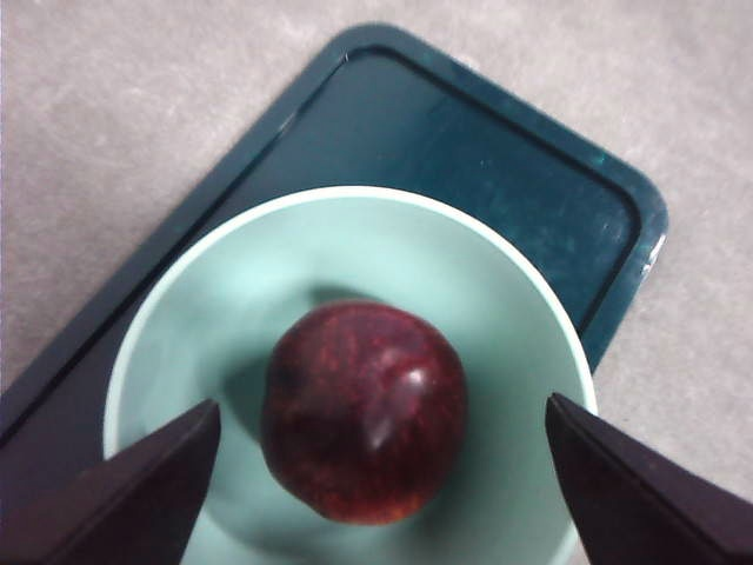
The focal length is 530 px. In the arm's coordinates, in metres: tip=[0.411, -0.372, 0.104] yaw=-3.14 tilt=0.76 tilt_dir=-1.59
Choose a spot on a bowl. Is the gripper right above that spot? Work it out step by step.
Bowl: pixel (310, 247)
Where the gripper would land: (388, 422)
Gap right in the image ≈ -0.025 m
Gap up in the image ≈ 0.057 m
Image right, in the arm's axes = (cos(yaw), sin(yaw)) = (cos(-3.14), sin(-3.14)) = (-1.000, -0.002)
Image up, in the arm's axes = (-sin(yaw), cos(yaw)) = (0.002, -1.000)
Move = gap right × image right + gap up × image up = -0.025 × (-1.000, -0.002) + 0.057 × (0.002, -1.000) = (0.025, -0.057) m
Target = tip + move = (0.411, -0.372) + (0.025, -0.057) = (0.436, -0.429) m
Length of the move = √(0.025² + (-0.057)²) = 0.062 m
Lined up (within 0.02 m)? 0.062 ≥ 0.02, so no
